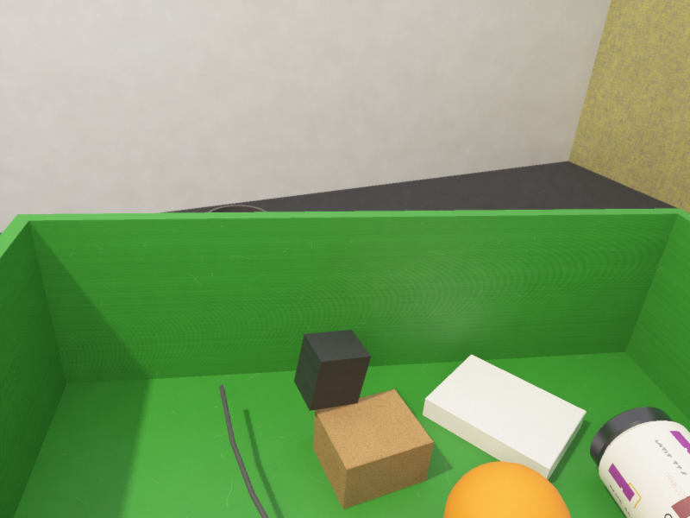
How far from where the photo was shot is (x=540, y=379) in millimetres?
567

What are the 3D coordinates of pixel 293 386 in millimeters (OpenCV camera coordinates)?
(-49, 122, 535)

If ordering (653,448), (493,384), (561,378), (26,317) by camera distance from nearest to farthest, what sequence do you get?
1. (653,448)
2. (26,317)
3. (493,384)
4. (561,378)

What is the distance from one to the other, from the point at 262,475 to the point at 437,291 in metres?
0.228

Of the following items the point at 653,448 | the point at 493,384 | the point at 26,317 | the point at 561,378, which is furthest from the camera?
the point at 561,378

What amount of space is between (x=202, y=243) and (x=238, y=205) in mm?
159

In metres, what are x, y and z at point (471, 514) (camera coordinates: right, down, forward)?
(0.079, 0.158, 0.347)

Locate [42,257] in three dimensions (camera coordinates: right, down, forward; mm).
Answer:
(-246, -1, 455)

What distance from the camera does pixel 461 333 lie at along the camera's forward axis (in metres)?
0.566

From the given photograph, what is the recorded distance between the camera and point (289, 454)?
463 millimetres

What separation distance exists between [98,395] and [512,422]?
36.9 cm

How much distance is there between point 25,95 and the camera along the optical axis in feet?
8.015

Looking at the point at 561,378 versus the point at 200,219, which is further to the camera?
the point at 561,378

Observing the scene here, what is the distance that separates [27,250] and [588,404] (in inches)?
20.24

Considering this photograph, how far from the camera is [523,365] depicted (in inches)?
23.01

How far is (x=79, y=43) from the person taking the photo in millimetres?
2445

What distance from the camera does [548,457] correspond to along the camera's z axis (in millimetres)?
450

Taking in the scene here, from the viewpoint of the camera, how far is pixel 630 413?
431 millimetres

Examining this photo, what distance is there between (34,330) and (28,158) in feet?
8.170

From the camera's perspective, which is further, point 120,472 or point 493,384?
point 493,384

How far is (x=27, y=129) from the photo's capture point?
2.507m

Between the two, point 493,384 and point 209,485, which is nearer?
point 209,485

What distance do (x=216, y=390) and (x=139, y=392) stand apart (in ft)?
0.230
